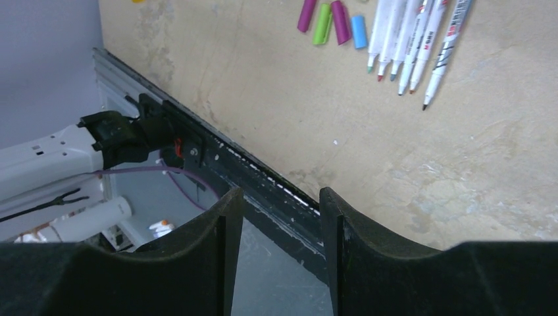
Query: Relative to the gripper, how far over to the left or right is the green cap? Reply in plain English.
Result: The left/right displacement of the green cap relative to the tool tip is 0.045m right.
Query: How far ahead of your fingertips is the white pen at [440, 64], counting only the way the gripper faces? Reply in plain English.
Result: The approach-axis offset between the TCP and the white pen at [440, 64] is 0.143m.
Query: What is the projected distance from the fingertips to the green cap along the approach direction? Reply in plain English.
Result: Counting only the direction the gripper points, the green cap is ahead of the jaw tips by 0.224m.
Query: Align with the white pen at [440, 64]: left or right? Reply in plain English.
Result: The side of the gripper that the white pen at [440, 64] is on is the right.
